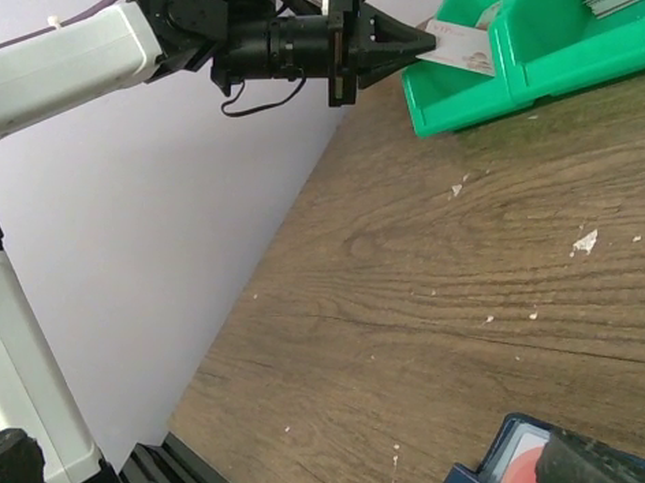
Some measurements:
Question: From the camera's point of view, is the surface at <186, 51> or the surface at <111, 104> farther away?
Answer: The surface at <111, 104>.

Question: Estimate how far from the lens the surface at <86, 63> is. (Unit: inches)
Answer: Approx. 16.3 in.

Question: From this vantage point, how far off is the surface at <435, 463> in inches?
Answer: Approx. 13.2 in.

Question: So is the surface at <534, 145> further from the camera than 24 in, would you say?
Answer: No.

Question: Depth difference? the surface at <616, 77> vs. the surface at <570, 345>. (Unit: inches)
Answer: Approx. 4.5 in.

